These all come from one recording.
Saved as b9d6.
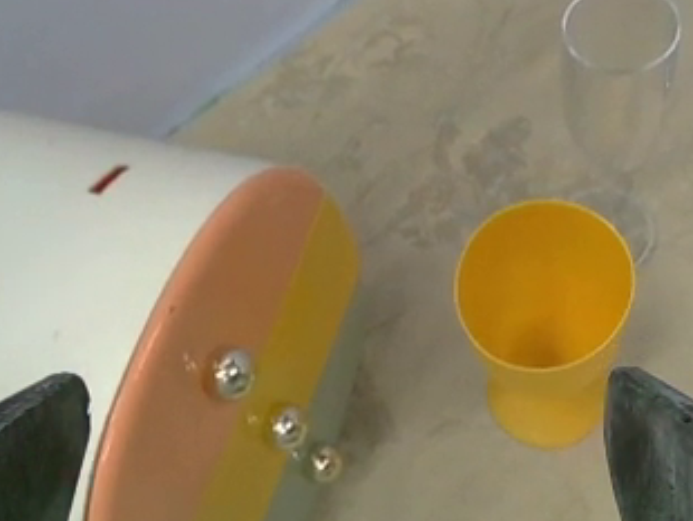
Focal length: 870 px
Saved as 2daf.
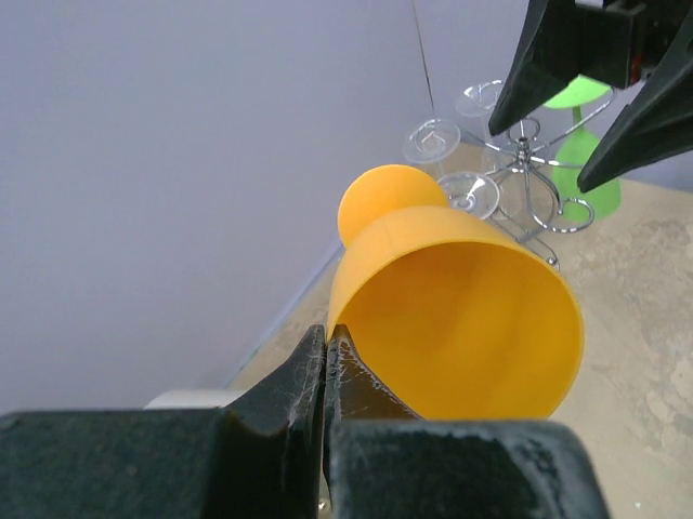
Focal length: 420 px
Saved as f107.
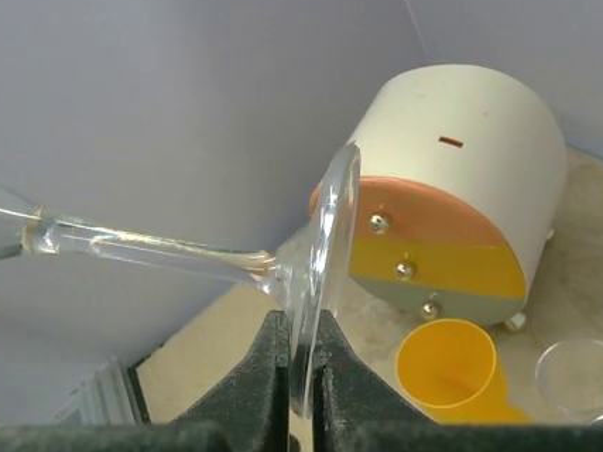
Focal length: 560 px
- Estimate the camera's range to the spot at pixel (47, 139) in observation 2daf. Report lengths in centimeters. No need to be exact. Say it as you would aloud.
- Forty-seven centimetres
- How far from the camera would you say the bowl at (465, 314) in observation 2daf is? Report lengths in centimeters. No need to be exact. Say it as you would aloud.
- Nineteen centimetres
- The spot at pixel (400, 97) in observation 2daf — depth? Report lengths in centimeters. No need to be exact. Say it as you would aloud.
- Ninety-one centimetres
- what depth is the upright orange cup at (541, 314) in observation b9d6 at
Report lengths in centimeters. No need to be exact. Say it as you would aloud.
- Forty-seven centimetres
